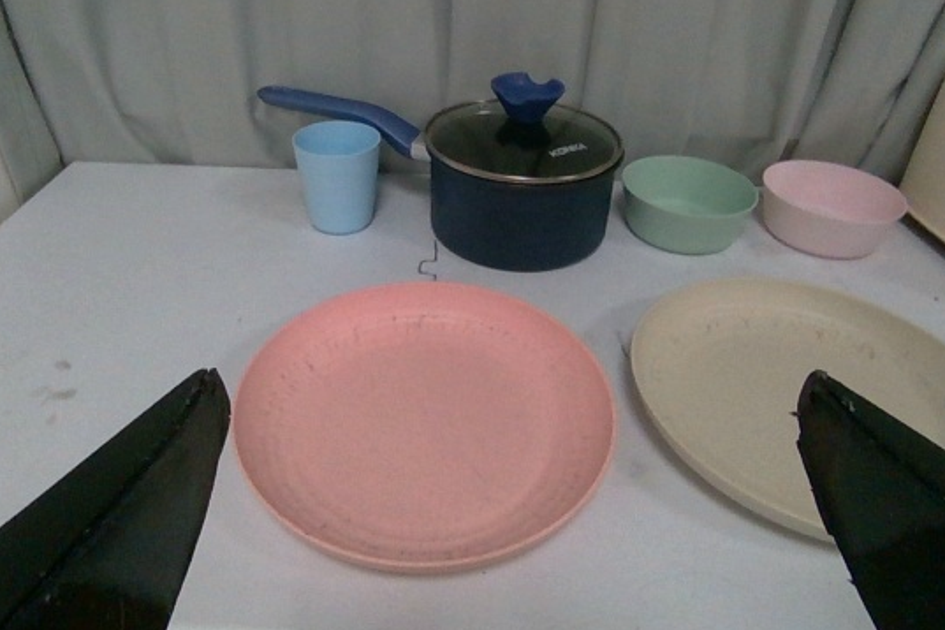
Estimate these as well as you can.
Would a move to the left bring the gripper in line with the beige plate @ (725, 351)? True or false? Answer: False.
Before grasping the pink plate @ (424, 424), does the gripper need to go left? True or false? Answer: True.
In the gripper frame, what's the up/down move from the current aim to the pink plate @ (424, 424)? Answer: 0.254 metres down.
